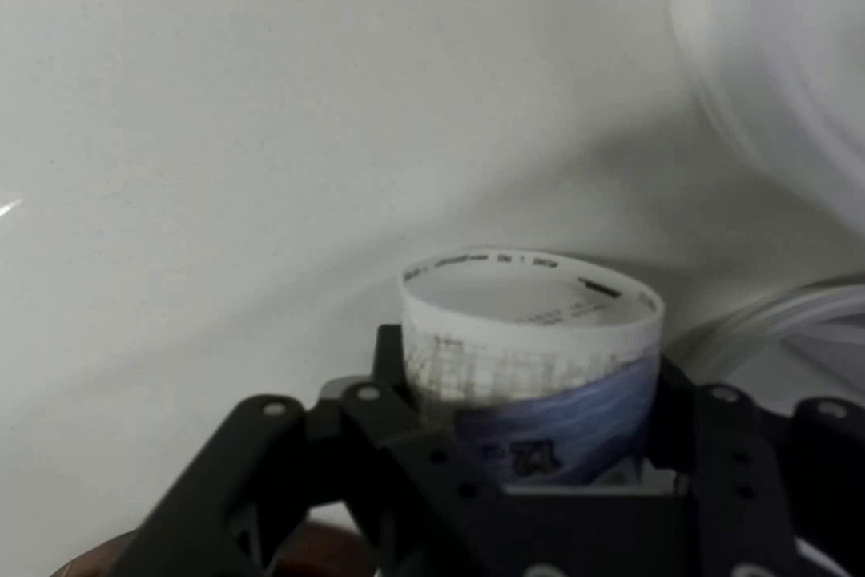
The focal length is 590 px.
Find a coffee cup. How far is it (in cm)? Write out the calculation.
Position in the image: (533, 352)
Opposite edges: (404, 368), (659, 368)
Apparent size = 659 − 404 = 255 px
Physical size ≈ 5.6 cm
Depth = focal length × physical size ÷ apparent size = 590 × 5.6 ÷ 255 = 13.0 cm
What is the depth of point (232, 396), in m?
0.194
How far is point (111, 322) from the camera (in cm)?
17.8
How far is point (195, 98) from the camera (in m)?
0.144
